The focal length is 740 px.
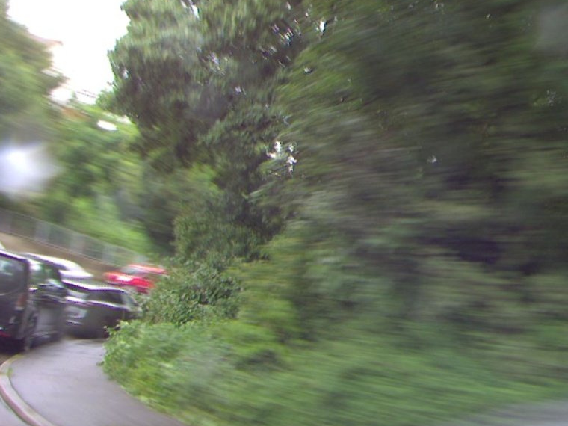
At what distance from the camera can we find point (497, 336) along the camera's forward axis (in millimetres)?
7824

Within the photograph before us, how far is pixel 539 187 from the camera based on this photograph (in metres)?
6.52

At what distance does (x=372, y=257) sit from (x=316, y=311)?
1809mm

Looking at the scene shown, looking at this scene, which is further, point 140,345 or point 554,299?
point 140,345

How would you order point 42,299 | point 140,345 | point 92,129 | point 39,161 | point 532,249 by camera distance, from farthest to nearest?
point 92,129 > point 39,161 > point 42,299 > point 140,345 > point 532,249

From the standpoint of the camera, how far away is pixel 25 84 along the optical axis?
139 ft

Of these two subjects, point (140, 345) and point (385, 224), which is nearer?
point (385, 224)

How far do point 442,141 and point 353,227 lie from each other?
55.2 inches

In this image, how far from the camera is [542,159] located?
6.64 metres

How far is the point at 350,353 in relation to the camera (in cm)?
757

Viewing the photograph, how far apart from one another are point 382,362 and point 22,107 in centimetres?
3806

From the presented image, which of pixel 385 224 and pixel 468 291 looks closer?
pixel 468 291

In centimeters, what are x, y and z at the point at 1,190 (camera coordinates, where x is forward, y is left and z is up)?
(3905, 1392, 90)

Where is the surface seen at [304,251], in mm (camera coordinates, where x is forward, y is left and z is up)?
(9948, -296, -509)

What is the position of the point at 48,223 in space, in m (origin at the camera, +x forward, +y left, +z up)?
(44.39, 13.32, -0.70)

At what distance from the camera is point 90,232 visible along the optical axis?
4707 cm

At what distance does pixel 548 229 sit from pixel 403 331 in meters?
1.85

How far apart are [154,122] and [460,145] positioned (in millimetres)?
12271

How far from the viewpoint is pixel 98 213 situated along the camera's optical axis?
169 ft

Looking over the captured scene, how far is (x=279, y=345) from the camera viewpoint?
10410mm

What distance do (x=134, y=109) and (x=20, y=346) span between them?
579 centimetres

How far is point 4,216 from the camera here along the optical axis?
42804 millimetres

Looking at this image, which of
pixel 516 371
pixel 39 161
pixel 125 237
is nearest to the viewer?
pixel 516 371
